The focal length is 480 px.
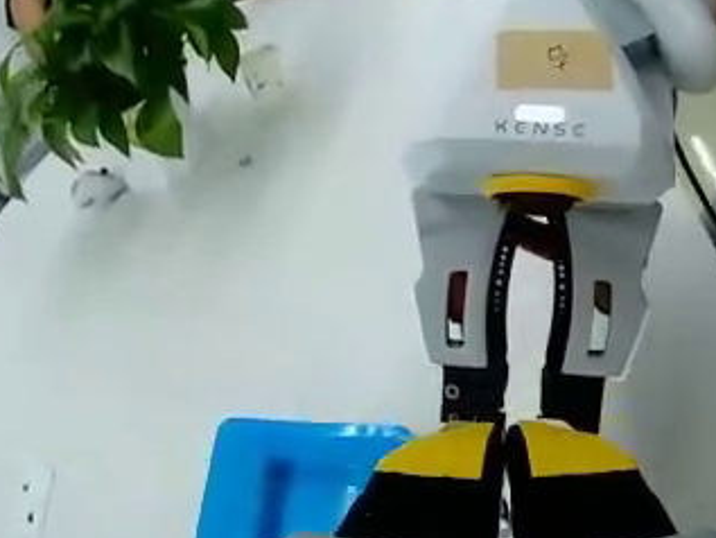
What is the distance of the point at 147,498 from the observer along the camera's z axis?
0.309 meters

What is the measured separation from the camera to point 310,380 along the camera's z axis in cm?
34.3

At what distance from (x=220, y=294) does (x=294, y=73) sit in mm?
489

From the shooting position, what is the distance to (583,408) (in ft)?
0.492

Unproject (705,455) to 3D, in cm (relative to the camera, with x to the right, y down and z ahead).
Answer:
(18.8, 11.8, 20.8)

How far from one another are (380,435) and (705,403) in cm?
19.6

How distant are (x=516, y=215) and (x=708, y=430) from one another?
7.88 inches

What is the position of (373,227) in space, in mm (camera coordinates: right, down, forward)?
(14, -38, 436)

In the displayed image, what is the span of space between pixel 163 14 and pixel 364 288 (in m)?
0.364

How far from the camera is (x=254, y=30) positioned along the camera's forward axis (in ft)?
3.651

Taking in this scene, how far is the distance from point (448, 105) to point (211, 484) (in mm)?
244

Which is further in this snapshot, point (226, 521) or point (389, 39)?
point (389, 39)

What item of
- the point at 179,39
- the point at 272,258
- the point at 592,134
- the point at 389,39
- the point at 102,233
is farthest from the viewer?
the point at 389,39

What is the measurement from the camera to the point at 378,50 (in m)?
0.757

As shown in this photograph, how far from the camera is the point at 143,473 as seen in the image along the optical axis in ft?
1.067

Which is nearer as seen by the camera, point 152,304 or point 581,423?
point 581,423

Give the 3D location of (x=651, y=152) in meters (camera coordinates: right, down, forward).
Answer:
(0.064, -0.025, 0.088)

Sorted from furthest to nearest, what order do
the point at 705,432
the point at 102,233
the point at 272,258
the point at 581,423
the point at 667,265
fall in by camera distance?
the point at 102,233 → the point at 272,258 → the point at 667,265 → the point at 705,432 → the point at 581,423

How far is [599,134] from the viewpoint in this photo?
0.082m

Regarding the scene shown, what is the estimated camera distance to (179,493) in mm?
307

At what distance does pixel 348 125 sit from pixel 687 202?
40.6cm

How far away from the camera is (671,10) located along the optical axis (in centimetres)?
7.5

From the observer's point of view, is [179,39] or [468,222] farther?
[179,39]
